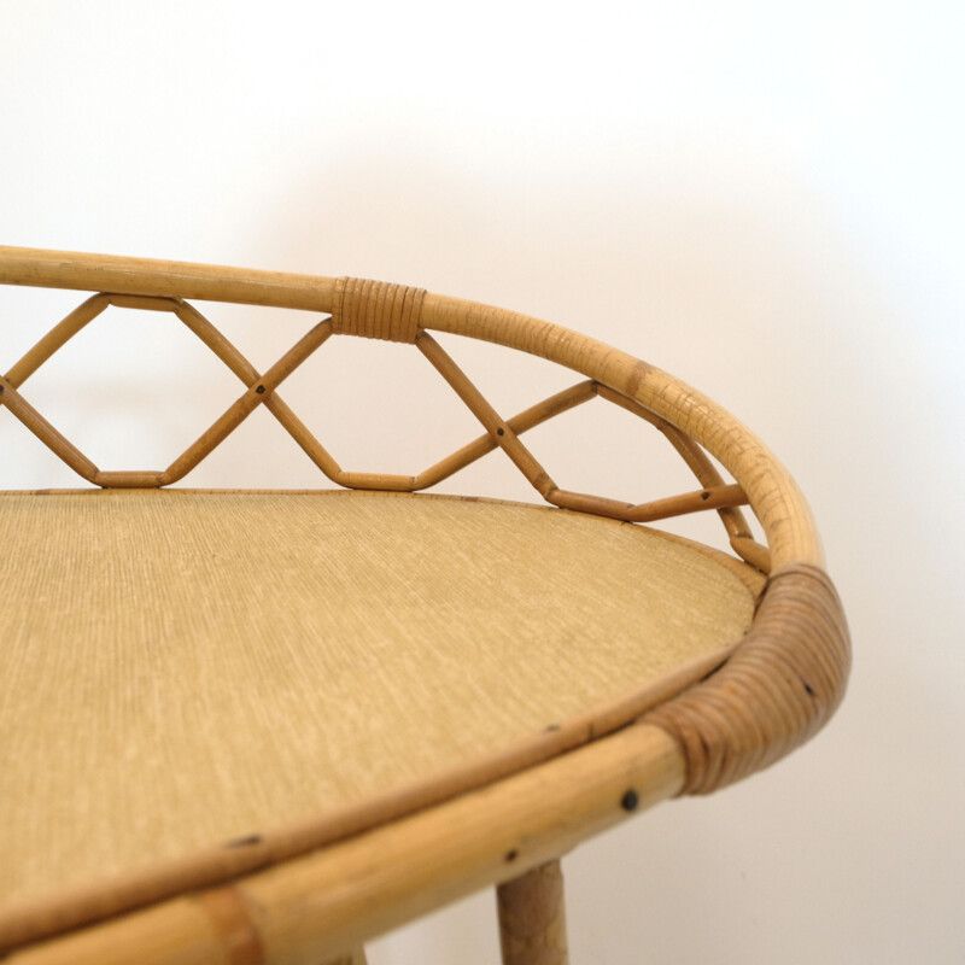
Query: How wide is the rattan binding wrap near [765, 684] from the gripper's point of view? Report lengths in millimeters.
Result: It's about 36 mm across.
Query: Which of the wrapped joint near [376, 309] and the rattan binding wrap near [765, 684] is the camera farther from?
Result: The wrapped joint is further away.
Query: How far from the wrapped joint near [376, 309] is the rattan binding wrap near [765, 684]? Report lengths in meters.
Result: Approximately 0.329 m.
